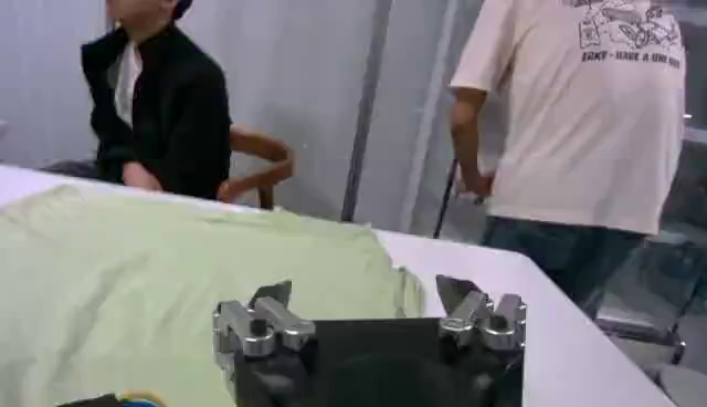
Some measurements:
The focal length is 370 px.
How far from the camera would you say pixel x=55, y=83 is?
(A) 3.33 m
(B) 1.82 m
(C) 1.00 m
(D) 6.10 m

B

Need depth of pixel x=304, y=56 from the camera.
(A) 6.53 m
(B) 1.76 m
(C) 4.22 m
(D) 2.73 m

B

How far off is pixel x=27, y=93 from whoever took this picture?
(A) 1.84 m
(B) 2.65 m

A

Nearer to camera: pixel x=268, y=118, or pixel x=3, y=250?
(A) pixel x=3, y=250
(B) pixel x=268, y=118

A

Distance of the green cloth at x=166, y=277 from camera < 0.26 m?
(A) Yes
(B) No

B

Check whether pixel x=673, y=221 lies at a greater depth than pixel x=67, y=146.
(A) Yes
(B) No

B

How far is the green cloth at x=166, y=277 located from pixel x=268, y=118?
(A) 2.42 m
(B) 0.99 m
(C) 3.79 m
(D) 1.55 m

D

